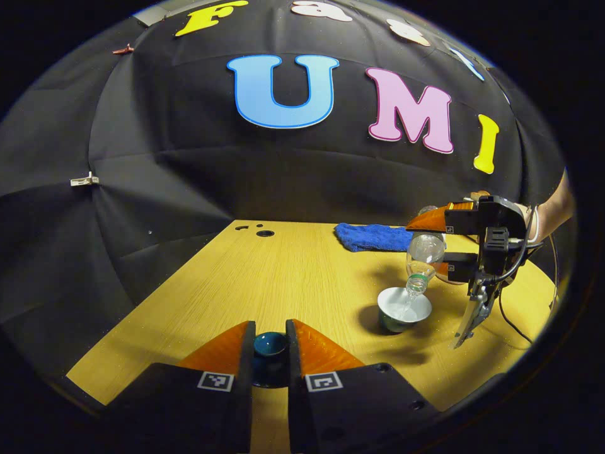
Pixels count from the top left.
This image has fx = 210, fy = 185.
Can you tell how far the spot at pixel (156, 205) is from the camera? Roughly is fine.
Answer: 52 centimetres.
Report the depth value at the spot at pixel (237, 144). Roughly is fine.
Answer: 54 centimetres.
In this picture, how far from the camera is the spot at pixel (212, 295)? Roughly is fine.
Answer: 29 centimetres.
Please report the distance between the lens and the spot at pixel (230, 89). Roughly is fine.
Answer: 44 centimetres.
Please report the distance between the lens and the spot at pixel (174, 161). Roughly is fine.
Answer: 53 centimetres.
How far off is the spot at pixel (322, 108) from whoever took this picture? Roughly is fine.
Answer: 50 centimetres.
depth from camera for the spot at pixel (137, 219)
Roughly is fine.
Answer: 48 centimetres.
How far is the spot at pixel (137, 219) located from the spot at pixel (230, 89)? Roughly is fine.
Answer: 56 centimetres.
